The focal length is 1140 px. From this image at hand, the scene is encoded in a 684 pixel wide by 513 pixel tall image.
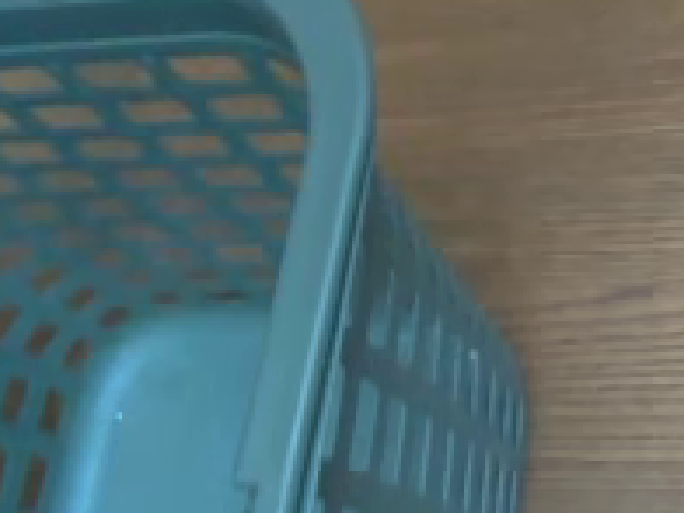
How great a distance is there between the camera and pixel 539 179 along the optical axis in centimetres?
57.7

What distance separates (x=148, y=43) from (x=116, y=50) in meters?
0.011

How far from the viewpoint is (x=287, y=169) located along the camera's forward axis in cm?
44.1

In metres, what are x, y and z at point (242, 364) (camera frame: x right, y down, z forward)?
(-0.046, 0.055, 0.616)

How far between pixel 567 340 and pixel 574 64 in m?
0.152

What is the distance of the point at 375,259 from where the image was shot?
0.333 meters

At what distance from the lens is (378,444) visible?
340 millimetres

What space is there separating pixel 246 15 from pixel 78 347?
0.327 metres

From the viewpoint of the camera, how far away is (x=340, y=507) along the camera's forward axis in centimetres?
30.8

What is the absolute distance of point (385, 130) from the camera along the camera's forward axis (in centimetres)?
63.2

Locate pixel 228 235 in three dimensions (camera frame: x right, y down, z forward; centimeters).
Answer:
(-4.6, -1.0, 52.4)

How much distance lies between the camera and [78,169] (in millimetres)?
470

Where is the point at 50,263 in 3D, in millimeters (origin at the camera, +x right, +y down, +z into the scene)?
(-124, 2, 562)

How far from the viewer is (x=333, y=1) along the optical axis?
0.989 feet

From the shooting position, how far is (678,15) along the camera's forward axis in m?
0.571
